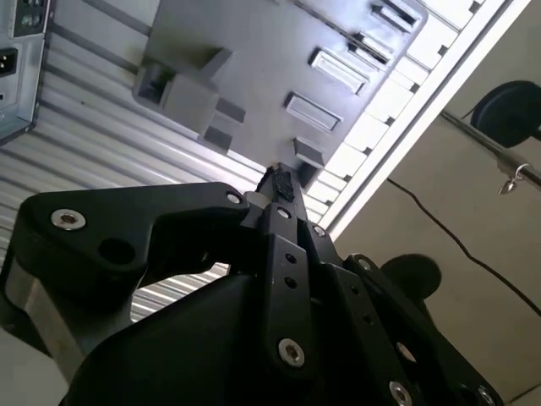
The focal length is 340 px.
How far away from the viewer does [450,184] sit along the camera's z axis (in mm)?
1293

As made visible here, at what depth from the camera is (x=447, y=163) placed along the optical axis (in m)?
1.24

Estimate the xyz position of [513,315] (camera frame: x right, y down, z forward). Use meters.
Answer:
(1.272, 0.587, 1.725)

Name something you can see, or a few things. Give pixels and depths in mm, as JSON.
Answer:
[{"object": "floor", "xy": [437, 232], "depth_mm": 1422}]

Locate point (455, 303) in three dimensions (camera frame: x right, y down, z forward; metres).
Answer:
(0.936, 0.508, 1.672)

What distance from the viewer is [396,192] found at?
130.9cm

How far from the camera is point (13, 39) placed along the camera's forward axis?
0.27 meters

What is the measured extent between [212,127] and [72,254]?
11.97 inches

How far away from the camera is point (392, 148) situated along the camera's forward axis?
1.231 ft

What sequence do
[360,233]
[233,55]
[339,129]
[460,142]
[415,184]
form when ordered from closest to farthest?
[233,55], [339,129], [460,142], [415,184], [360,233]

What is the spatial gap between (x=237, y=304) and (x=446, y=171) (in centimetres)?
137.3

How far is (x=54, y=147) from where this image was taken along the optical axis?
0.38 metres

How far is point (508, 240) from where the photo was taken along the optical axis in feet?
4.76

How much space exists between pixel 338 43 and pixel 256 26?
0.08 metres

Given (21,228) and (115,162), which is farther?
(115,162)

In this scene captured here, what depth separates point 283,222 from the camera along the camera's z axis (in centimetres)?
11.4

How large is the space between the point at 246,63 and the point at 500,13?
23.5 cm

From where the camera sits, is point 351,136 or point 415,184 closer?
point 351,136
